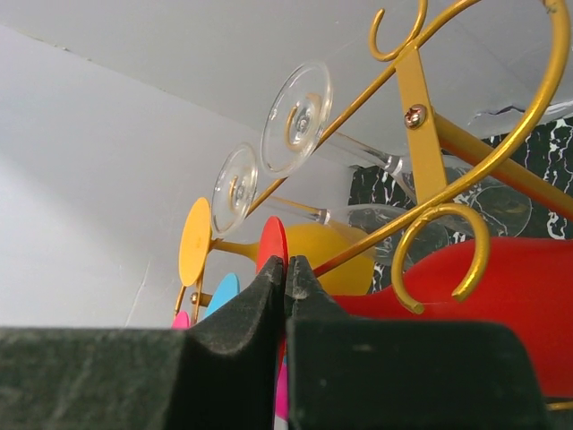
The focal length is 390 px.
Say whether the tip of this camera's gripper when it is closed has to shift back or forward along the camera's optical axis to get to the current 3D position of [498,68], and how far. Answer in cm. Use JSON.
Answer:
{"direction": "forward", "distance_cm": 25.1}

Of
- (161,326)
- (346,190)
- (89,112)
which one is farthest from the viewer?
(346,190)

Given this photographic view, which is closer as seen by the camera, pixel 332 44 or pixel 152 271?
pixel 332 44

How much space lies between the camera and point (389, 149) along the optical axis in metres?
0.654

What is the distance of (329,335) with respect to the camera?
0.108 ft

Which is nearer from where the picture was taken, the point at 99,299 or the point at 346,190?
the point at 99,299

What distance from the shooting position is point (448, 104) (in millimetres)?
483

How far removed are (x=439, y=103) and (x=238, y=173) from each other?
1.078ft

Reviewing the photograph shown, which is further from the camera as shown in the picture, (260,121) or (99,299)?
(260,121)

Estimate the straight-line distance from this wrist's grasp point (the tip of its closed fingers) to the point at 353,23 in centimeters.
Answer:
32.6

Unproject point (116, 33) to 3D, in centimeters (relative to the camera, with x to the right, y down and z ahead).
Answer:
(-21.6, -23.2, 50.6)

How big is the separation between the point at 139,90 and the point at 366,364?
656 millimetres

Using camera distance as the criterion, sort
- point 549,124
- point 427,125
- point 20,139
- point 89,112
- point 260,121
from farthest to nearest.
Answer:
point 260,121, point 89,112, point 20,139, point 549,124, point 427,125

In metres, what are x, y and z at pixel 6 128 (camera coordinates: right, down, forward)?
(-0.368, -0.114, 0.526)

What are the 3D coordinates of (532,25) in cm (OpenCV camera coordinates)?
(22.1, -17.0, 33.6)

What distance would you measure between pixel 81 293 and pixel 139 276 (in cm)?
7.7

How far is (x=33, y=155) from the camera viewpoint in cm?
53.8

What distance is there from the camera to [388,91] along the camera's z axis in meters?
0.496

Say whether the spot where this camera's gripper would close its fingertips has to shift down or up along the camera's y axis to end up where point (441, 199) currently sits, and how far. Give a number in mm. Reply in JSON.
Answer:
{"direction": "up", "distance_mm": 24}

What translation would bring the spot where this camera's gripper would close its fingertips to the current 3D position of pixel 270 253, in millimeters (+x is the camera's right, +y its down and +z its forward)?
(-6, -3, 14)

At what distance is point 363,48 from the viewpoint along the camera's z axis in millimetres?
424

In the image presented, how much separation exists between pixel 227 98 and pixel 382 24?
299 mm

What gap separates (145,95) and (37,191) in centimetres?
20.8

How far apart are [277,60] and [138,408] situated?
501 mm

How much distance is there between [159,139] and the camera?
0.620m

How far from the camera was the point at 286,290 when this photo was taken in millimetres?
107

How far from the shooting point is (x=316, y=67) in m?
0.206
